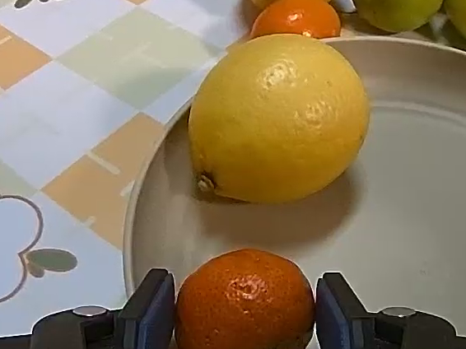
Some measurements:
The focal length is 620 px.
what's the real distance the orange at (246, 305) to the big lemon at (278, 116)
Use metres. 0.064 metres
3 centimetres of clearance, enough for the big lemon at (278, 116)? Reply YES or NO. NO
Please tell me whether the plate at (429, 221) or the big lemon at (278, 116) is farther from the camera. The plate
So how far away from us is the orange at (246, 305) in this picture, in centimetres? 14.5 centimetres
